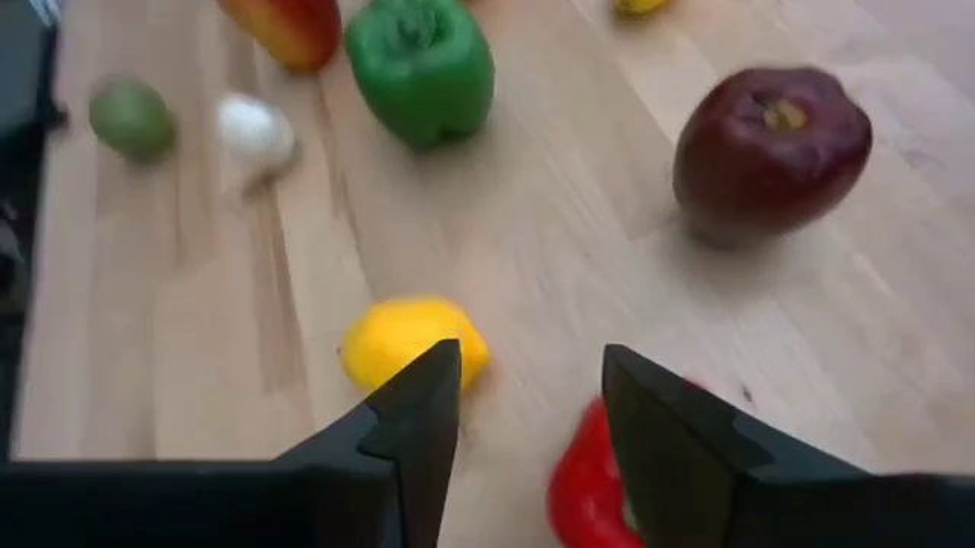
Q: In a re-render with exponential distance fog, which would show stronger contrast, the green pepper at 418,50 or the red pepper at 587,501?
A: The red pepper
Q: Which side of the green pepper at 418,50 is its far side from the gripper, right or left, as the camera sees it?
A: Left
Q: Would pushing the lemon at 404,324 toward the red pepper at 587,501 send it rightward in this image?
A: Yes
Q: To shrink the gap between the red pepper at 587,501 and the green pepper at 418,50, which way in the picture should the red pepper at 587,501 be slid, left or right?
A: Left
